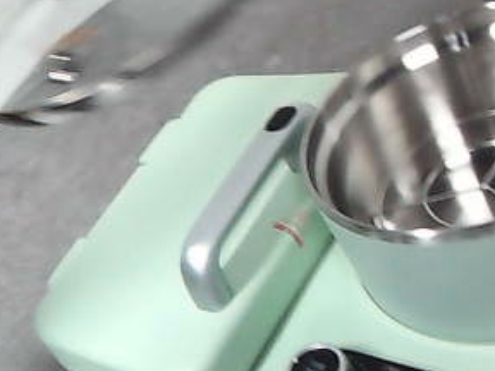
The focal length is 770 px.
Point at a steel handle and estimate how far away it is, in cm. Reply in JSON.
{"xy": [275, 141], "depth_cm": 44.4}
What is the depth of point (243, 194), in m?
0.434
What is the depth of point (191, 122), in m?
0.577
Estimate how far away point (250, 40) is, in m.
0.786
